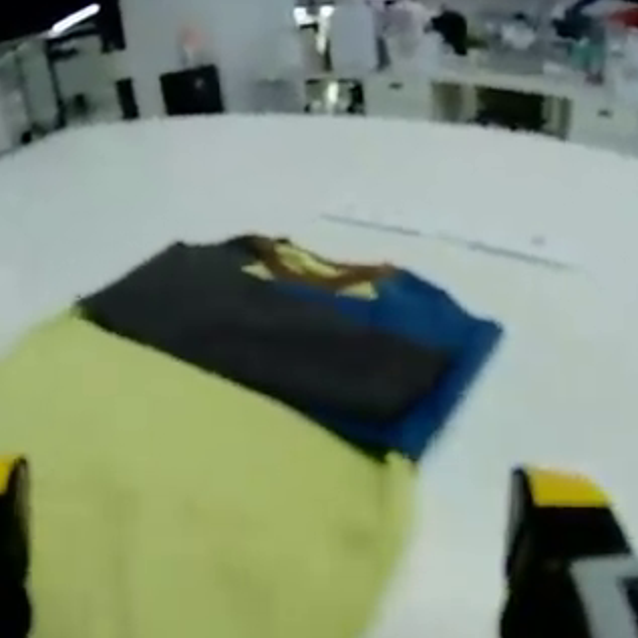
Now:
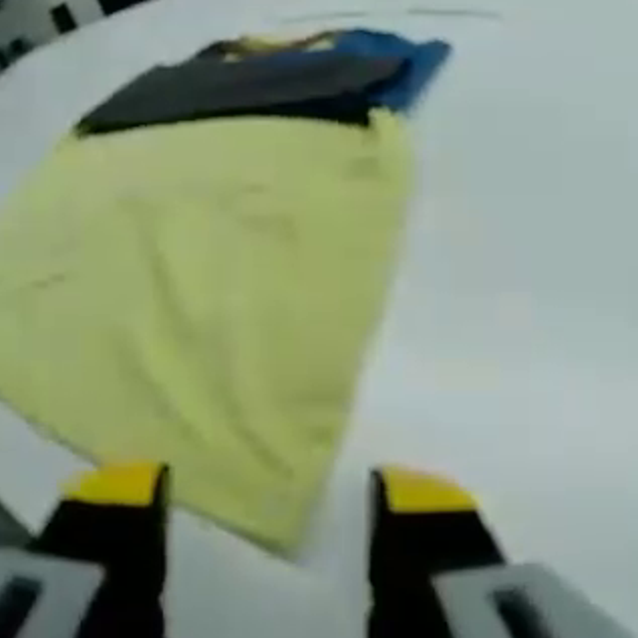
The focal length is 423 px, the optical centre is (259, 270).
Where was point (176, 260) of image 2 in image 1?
[141, 579]
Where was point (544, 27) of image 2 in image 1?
[606, 292]
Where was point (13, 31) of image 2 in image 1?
[78, 85]
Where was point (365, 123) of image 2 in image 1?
[380, 463]
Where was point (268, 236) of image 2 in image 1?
[237, 598]
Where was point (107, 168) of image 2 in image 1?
[96, 396]
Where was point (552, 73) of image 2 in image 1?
[601, 387]
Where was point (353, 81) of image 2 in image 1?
[384, 390]
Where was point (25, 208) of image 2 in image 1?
[8, 390]
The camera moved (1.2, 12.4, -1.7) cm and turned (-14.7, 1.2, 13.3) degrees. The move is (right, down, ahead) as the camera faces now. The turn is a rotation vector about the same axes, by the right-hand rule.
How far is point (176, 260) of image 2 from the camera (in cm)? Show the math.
Same point in image 1: (141, 579)
Lens distortion: too large to triangulate
Estimated depth ≈ 21.7 cm
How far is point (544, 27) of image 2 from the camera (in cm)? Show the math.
Same point in image 1: (606, 292)
Lens distortion: too large to triangulate
Estimated depth ≈ 31.3 cm
